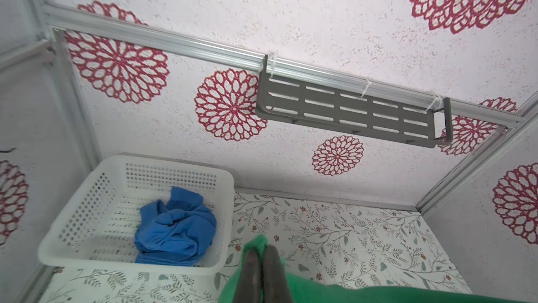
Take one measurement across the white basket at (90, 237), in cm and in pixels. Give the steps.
True size: about 28.0 cm
Edges: (132, 271), (141, 157)
Size in the image = sqrt((141 - 132)^2 + (271 - 157)^2) = 114 px
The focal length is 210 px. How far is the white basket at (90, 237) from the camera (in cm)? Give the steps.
Depth = focal length * true size / size in the image = 210 * 28.0 / 114 = 51.6 cm
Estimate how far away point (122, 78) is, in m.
0.50
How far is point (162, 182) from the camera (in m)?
0.62
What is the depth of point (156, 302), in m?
0.45
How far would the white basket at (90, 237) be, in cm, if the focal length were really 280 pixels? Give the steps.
Depth = focal length * true size / size in the image = 280 * 28.0 / 114 = 68.8 cm
